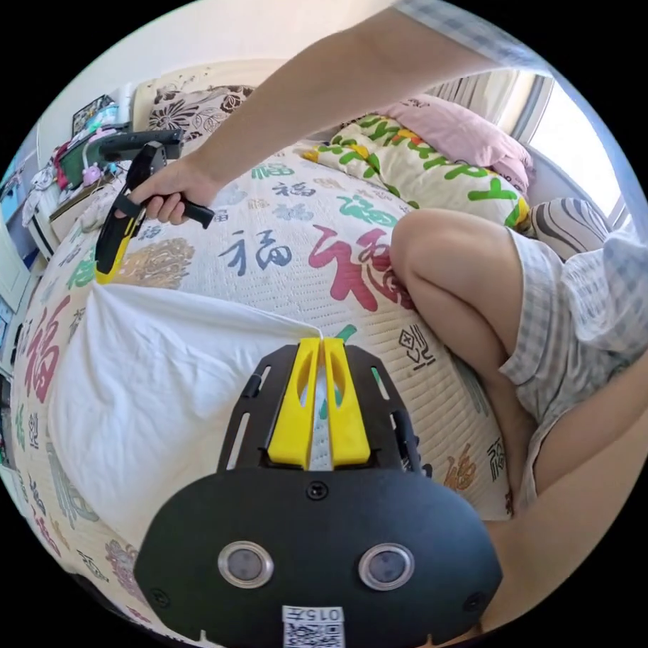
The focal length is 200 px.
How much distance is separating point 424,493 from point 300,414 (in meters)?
0.053

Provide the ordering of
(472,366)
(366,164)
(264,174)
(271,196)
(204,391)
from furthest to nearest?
(366,164), (264,174), (271,196), (472,366), (204,391)

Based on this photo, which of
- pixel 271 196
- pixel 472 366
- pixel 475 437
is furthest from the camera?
pixel 271 196

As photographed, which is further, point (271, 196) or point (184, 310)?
point (271, 196)

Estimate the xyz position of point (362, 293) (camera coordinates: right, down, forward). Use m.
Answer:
(0.055, -0.044, 0.279)

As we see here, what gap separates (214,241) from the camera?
0.957 feet

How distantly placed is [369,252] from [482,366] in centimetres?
26.4

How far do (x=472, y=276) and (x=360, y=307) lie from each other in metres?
0.149

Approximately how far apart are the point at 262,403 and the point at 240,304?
18.4 cm

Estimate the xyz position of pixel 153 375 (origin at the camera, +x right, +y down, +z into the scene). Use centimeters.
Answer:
(-18.9, 5.4, 16.6)

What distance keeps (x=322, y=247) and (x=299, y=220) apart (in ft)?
0.309

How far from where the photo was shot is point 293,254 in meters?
0.297

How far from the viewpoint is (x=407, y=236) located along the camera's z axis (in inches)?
10.11

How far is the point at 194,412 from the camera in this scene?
0.522 ft

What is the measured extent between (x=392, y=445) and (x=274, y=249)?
304mm

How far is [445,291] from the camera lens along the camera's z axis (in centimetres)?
23.8

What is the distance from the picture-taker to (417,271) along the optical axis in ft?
0.832

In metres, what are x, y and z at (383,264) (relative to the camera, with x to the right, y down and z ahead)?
(0.103, -0.103, 0.327)

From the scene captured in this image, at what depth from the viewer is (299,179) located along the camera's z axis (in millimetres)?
484

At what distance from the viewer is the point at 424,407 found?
21.2 centimetres

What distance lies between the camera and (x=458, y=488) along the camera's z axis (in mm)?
169

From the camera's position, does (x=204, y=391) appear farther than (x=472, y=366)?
No
